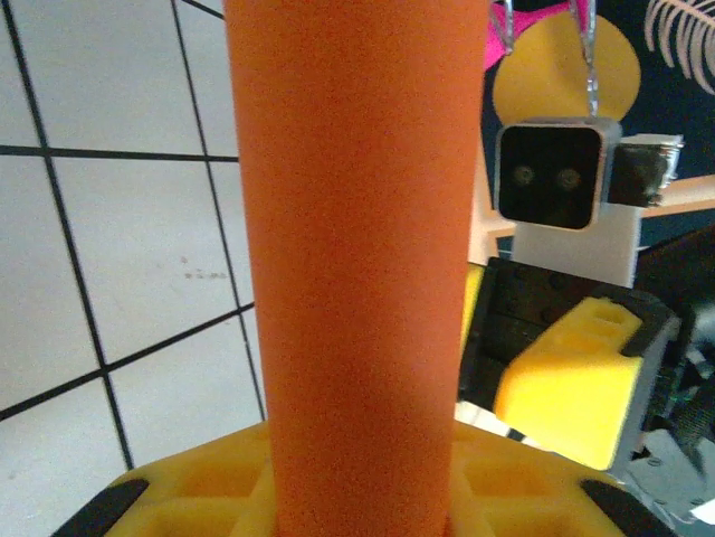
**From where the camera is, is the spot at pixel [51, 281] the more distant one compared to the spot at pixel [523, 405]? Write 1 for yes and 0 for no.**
1

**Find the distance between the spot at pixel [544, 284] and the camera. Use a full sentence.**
In camera coordinates, the spot at pixel [544, 284] has a depth of 19.0 cm.

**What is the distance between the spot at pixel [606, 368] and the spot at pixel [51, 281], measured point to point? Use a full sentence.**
The straight-line distance between the spot at pixel [606, 368] and the spot at pixel [51, 281] is 21.0 cm.

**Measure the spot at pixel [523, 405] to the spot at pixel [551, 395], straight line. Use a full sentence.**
Measured in 3D, the distance from the spot at pixel [523, 405] to the spot at pixel [551, 395] is 0.8 cm.

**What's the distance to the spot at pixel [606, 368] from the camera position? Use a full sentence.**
The spot at pixel [606, 368] is at a depth of 11.9 cm.

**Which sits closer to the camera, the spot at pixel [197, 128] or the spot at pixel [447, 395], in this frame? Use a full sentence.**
Depth-wise, of the spot at pixel [197, 128] and the spot at pixel [447, 395], the nearer is the spot at pixel [447, 395].

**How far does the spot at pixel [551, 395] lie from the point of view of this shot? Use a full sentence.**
The spot at pixel [551, 395] sits 12.1 cm from the camera.

